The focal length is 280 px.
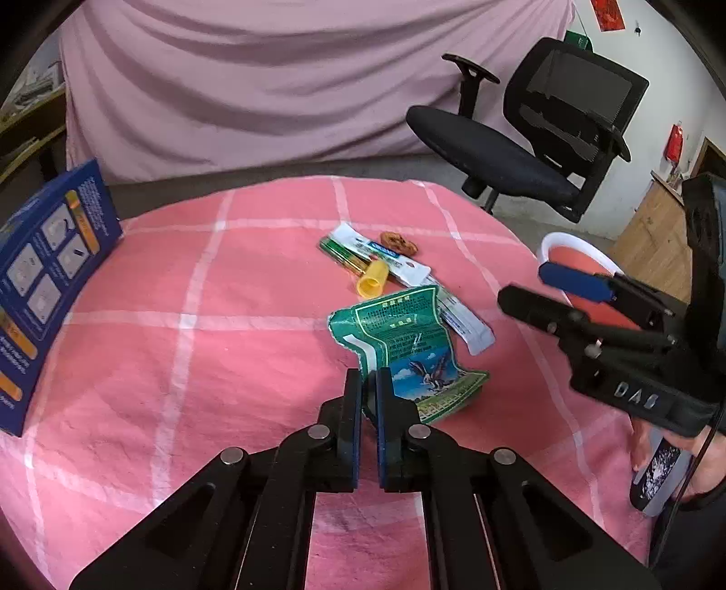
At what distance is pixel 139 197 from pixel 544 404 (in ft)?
4.331

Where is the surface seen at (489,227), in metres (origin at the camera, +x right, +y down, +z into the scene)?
(0.138, -0.086, 0.276)

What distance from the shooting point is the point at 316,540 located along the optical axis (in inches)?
2.97

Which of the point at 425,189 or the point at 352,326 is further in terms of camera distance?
the point at 425,189

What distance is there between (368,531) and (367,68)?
102.7cm

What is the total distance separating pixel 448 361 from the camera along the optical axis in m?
0.139

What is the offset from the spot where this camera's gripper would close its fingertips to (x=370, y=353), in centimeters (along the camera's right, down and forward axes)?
(0.3, -1.2, 0.2)

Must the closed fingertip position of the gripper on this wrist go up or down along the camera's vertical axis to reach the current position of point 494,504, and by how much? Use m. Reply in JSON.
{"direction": "down", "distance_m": 0.017}

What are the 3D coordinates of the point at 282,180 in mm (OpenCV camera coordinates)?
(-84, -128, 257)

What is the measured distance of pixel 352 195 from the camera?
0.252m

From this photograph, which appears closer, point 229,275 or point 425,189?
point 229,275

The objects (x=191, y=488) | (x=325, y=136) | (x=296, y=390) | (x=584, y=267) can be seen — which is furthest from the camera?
(x=325, y=136)

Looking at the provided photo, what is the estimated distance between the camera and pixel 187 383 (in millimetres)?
111

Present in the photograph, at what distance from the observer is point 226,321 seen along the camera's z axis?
0.139 meters

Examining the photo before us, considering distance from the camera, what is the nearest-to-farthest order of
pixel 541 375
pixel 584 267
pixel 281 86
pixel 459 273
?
1. pixel 541 375
2. pixel 459 273
3. pixel 584 267
4. pixel 281 86

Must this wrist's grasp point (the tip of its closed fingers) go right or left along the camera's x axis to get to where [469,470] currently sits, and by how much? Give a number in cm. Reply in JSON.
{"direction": "right", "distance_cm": 3.0}

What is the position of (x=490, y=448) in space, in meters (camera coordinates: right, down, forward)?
(0.062, 0.070, 0.114)

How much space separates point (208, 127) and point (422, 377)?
96.1 cm

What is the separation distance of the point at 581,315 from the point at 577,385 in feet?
0.125

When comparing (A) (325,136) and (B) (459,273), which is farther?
(A) (325,136)

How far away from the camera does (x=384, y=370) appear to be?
0.376 ft

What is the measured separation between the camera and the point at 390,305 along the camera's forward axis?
148mm

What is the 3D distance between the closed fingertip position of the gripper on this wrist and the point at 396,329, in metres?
0.032

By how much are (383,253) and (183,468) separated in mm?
185

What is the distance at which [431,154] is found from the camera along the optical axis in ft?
3.345

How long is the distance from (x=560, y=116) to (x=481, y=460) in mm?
999

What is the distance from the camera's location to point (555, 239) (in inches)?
13.65
